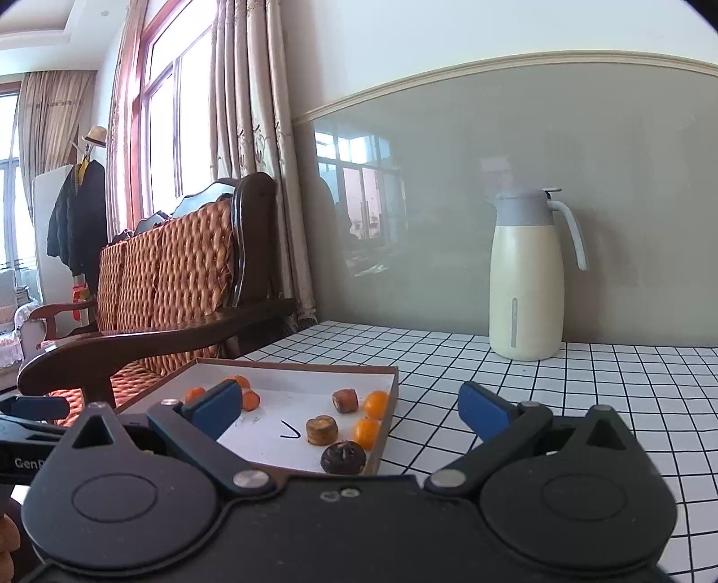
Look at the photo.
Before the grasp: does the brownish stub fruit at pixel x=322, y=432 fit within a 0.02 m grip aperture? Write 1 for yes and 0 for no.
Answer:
0
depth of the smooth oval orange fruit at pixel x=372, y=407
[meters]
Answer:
Roughly 0.377 m.
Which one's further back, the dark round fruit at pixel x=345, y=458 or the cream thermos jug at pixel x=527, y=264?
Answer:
The cream thermos jug.
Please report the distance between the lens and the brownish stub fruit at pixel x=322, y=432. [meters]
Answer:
Roughly 0.344 m.
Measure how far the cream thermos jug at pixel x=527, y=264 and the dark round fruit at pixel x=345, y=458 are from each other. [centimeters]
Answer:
Roughly 38.4 cm.
